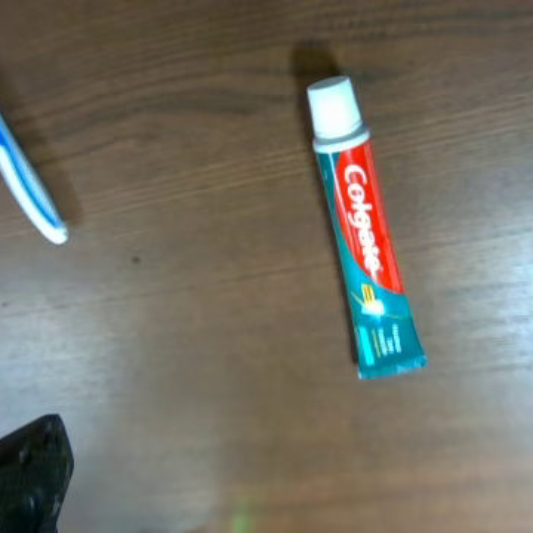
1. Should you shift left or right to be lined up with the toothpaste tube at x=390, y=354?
Right, judging by the image.
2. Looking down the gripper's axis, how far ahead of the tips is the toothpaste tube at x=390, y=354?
Approximately 0.122 meters.
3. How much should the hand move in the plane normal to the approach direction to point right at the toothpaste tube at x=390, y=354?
It's 0.043 meters to the right and 0.065 meters down.
